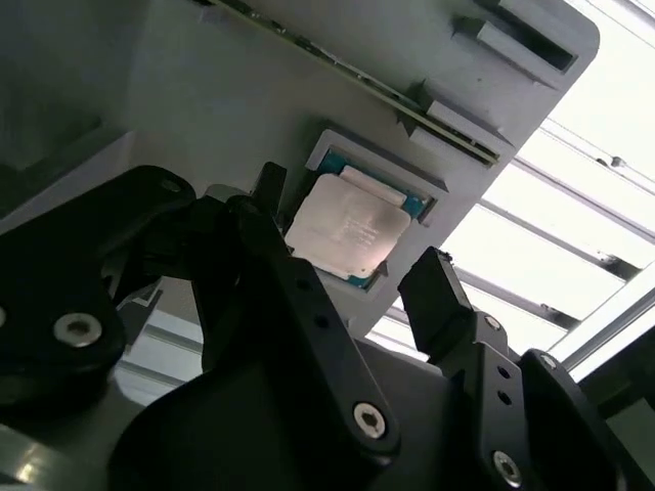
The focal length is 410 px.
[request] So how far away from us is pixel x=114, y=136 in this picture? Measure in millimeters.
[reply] 159 mm
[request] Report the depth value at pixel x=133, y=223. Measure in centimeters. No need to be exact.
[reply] 8 cm
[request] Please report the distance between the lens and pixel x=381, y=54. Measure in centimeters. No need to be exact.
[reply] 15 cm
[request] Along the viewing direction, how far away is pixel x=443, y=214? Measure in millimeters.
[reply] 179 mm
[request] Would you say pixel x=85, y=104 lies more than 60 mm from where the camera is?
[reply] Yes
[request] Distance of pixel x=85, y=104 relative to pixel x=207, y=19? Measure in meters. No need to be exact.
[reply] 0.07 m
